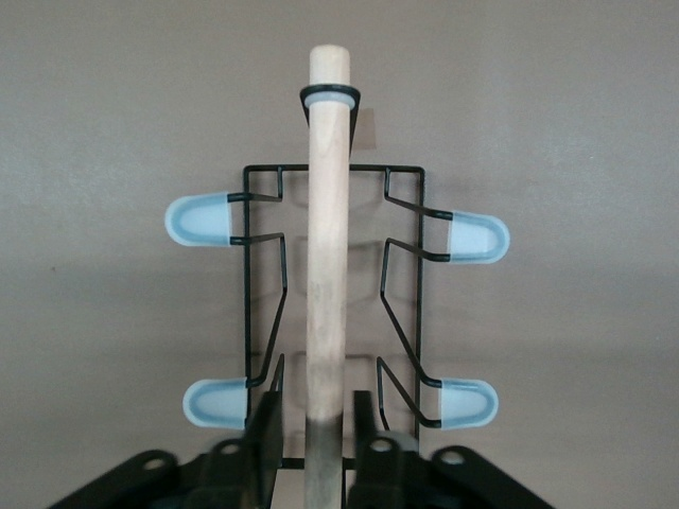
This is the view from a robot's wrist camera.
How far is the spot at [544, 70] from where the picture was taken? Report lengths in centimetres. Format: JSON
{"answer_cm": 30.1}
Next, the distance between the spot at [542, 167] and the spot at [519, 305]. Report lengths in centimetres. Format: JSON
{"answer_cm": 10.6}
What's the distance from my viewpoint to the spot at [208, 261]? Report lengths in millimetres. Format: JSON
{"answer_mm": 308}
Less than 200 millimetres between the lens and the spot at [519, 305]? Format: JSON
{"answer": false}
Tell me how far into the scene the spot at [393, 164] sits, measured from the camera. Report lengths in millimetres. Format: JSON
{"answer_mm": 305}
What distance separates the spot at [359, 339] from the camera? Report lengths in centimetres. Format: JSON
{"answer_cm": 31.3}
